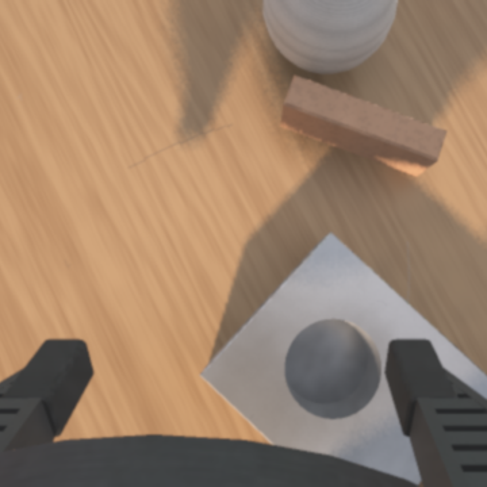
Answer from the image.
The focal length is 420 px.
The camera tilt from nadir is 7 deg.
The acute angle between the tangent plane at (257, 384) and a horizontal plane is 0 deg.
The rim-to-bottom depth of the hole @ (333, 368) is 16 mm.
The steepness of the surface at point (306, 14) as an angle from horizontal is 51 deg.
